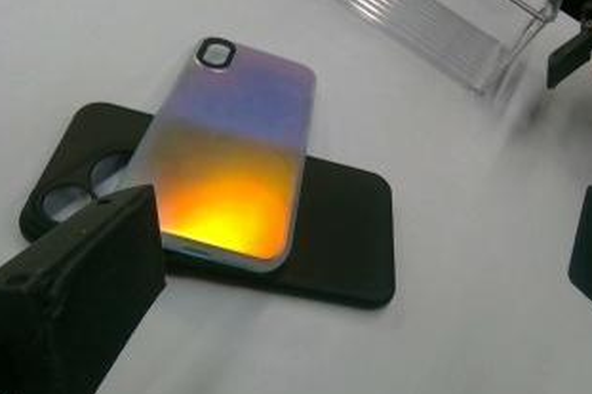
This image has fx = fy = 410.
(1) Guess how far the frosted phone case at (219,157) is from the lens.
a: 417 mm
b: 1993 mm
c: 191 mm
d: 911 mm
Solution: c
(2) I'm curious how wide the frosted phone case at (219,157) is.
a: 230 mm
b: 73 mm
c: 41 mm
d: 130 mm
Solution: b
